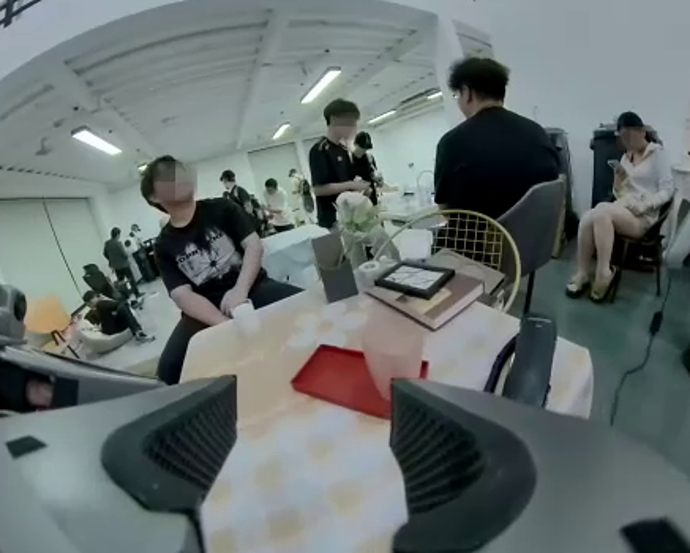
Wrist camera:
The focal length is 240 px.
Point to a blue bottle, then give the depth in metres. No blue bottle in view, so I can't say.
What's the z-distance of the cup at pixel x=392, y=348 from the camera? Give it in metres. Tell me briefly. Depth: 0.29 m.
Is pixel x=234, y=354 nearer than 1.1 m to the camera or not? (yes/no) yes
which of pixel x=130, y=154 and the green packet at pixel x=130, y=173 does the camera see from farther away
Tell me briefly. This image doesn't seem to have a green packet in it.
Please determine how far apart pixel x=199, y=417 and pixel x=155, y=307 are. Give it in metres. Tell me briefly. They're about 4.31 m apart.
